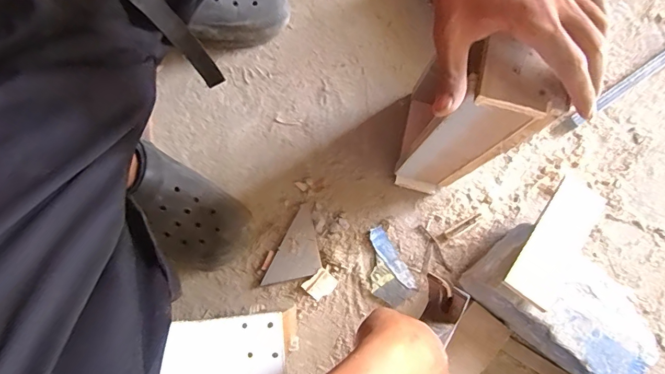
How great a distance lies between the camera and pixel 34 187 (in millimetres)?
276

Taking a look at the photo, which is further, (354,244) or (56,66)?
(354,244)

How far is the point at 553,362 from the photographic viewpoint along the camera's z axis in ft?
1.783

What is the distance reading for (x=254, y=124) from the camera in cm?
61.9

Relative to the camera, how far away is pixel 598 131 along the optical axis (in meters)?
0.614

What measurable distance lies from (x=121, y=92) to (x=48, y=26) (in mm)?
71

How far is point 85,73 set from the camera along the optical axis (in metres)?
0.373

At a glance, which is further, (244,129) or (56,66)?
(244,129)

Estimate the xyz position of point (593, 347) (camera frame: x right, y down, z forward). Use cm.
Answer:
(30.3, 18.7, 48.2)

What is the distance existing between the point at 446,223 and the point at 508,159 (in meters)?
0.132

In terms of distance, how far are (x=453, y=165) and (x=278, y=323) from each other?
0.276 meters

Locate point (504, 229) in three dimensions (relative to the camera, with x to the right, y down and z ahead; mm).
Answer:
(241, 60, 585)

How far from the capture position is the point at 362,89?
0.630 m

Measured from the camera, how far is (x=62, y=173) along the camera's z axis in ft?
0.973

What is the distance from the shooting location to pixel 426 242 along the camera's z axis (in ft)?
1.907

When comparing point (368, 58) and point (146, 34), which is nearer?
point (146, 34)

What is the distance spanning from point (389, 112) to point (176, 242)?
1.140 ft

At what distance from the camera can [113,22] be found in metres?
0.392

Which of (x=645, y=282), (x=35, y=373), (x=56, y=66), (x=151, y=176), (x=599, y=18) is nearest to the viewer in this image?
(x=35, y=373)

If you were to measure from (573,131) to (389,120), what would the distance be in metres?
0.269

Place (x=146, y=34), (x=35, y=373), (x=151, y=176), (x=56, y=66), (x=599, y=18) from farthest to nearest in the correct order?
(x=151, y=176) → (x=146, y=34) → (x=56, y=66) → (x=599, y=18) → (x=35, y=373)

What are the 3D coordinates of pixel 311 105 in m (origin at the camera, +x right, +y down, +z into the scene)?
(-0.031, -0.121, 0.625)

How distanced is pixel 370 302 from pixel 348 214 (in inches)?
4.88
